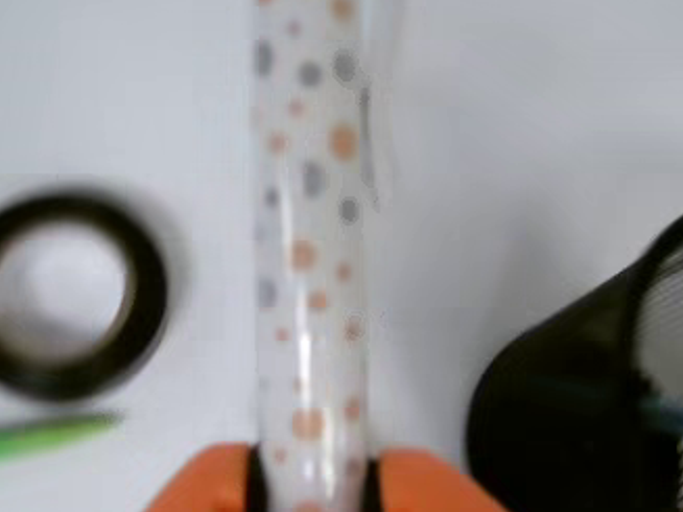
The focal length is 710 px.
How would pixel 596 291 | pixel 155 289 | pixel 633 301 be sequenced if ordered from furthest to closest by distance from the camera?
1. pixel 155 289
2. pixel 596 291
3. pixel 633 301

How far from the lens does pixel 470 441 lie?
237mm

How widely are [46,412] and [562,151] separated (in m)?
0.213

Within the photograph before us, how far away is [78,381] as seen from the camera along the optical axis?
0.687 feet

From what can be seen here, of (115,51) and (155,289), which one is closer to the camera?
(155,289)

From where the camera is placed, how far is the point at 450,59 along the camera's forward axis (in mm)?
291

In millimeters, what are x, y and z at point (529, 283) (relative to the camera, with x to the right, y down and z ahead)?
(71, 10, 265)

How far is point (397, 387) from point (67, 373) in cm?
10.6

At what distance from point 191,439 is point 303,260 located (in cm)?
14.9

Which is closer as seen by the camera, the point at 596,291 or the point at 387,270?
the point at 596,291

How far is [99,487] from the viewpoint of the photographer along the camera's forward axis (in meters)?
0.213

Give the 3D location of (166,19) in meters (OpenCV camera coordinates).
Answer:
(-0.066, -0.088, 0.272)

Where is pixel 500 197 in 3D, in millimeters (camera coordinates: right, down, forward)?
(61, -23, 275)

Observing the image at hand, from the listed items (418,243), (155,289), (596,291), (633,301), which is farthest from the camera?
(418,243)

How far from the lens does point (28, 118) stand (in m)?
0.249

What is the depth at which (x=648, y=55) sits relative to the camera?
31.2 cm

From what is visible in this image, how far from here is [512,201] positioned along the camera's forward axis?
276 millimetres

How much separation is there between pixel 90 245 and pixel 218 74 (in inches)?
3.23

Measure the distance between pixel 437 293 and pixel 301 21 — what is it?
175mm

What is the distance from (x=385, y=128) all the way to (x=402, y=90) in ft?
0.061

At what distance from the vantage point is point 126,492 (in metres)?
0.214

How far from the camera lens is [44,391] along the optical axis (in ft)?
0.684

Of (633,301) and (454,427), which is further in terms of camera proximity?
(454,427)
